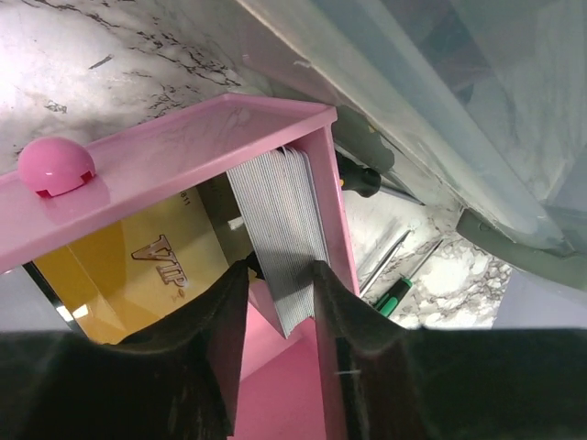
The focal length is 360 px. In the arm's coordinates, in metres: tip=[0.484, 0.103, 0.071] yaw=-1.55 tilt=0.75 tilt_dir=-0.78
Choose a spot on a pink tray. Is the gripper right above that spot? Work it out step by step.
Pink tray: at (148, 162)
Where the gripper would land: (282, 269)
Error right in the picture ≈ -0.046 m
Error up in the picture ≈ 0.052 m
Picture right, in the arm's axes = (cos(yaw), sin(yaw)) = (cos(-1.55), sin(-1.55)) = (0.021, -1.000)
Picture up, in the arm's axes = (-sin(yaw), cos(yaw)) = (1.000, 0.021)
Move = error right · picture right + error up · picture up = -0.046 · (0.021, -1.000) + 0.052 · (1.000, 0.021) = (0.051, 0.047) m
Goal = tip + move = (0.484, 0.103) + (0.051, 0.047) = (0.535, 0.150) m
Length of the move = √(0.051² + 0.047²) = 0.069 m
Lined up (within 0.02 m)? 0.069 ≥ 0.02, so no
